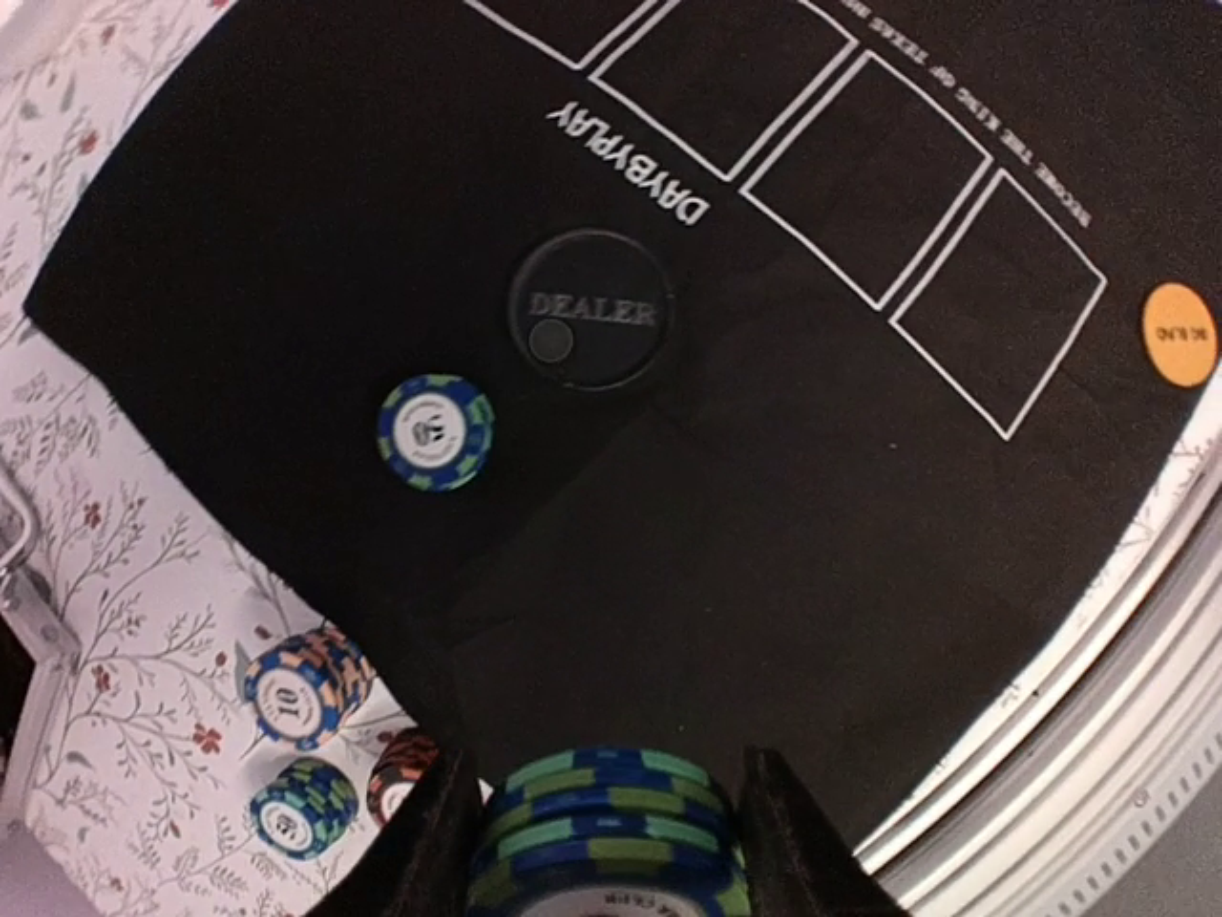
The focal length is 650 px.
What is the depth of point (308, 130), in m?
0.235
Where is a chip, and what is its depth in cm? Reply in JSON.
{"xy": [434, 421], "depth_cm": 22.6}
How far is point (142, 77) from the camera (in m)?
0.247
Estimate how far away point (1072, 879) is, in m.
0.241
